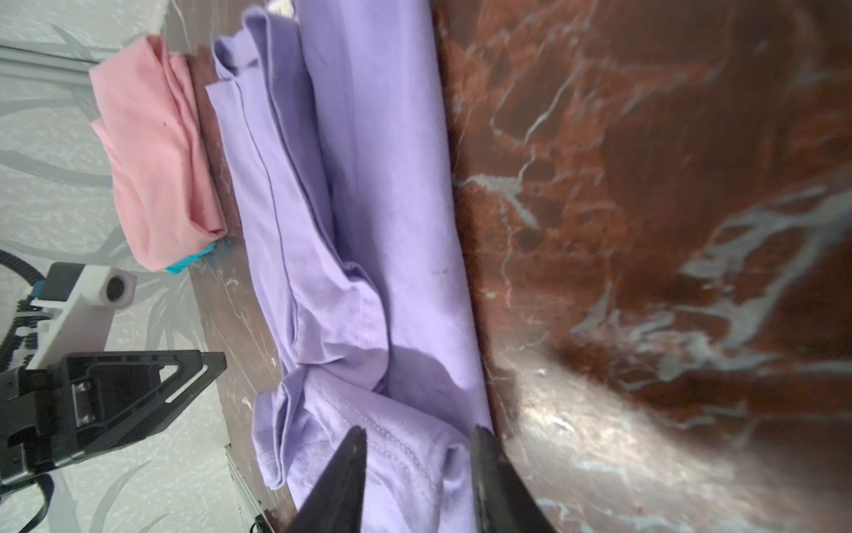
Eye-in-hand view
[request] If the jaws kept going straight ahead, would they pass within 5 centimetres of the lavender cloth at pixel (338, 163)? Answer yes or no.
[reply] No.
[request] How far away along the pointing direction is the lavender cloth from the gripper fingertips?
[reply] About 9.0 centimetres.
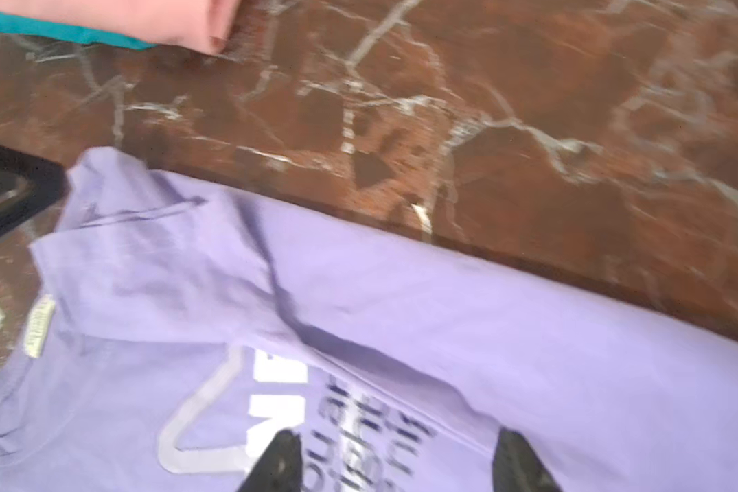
[request] If the jaws kept going straight ahead, would they pass within 5 centimetres of the lavender cloth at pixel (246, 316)? Answer yes or no.
[reply] No.
[request] How far away along the pointing direction is the lavender cloth from the gripper fingertips?
[reply] About 14.3 centimetres.
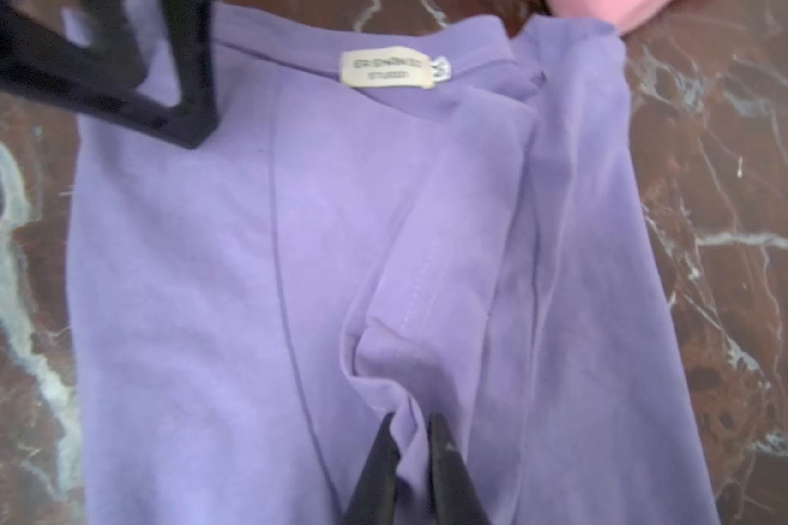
[request] How far away along the pointing direction is the lavender cloth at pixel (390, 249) from the gripper fingertips?
[reply] About 4.0 centimetres.
